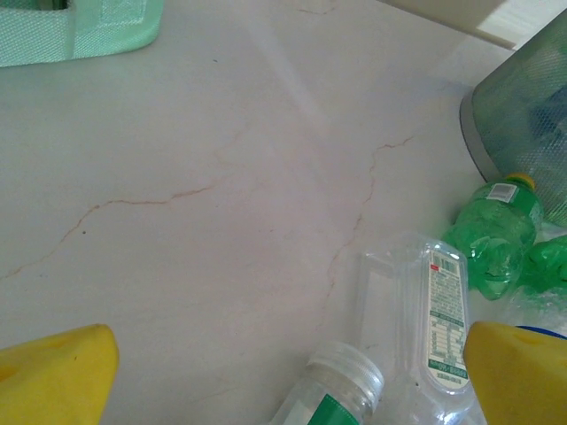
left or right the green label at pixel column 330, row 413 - right
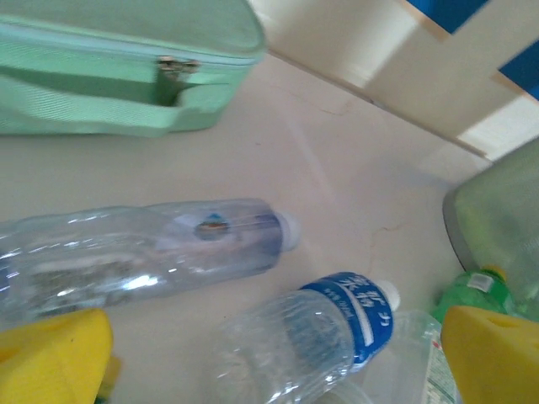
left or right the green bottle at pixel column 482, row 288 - right
